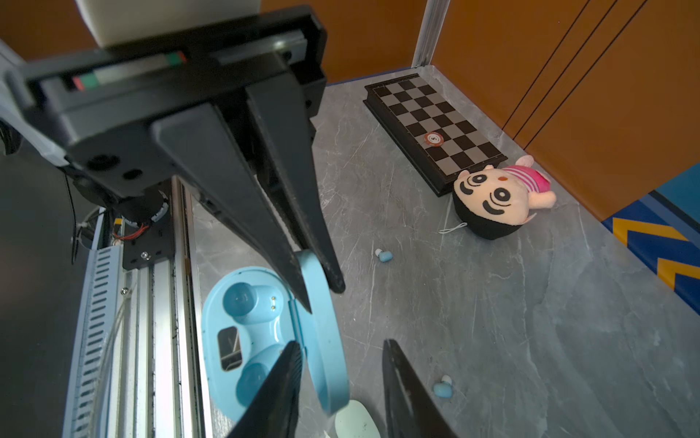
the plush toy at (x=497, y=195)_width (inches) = 4
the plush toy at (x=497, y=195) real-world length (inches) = 7
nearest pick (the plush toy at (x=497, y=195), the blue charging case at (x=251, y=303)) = blue charging case
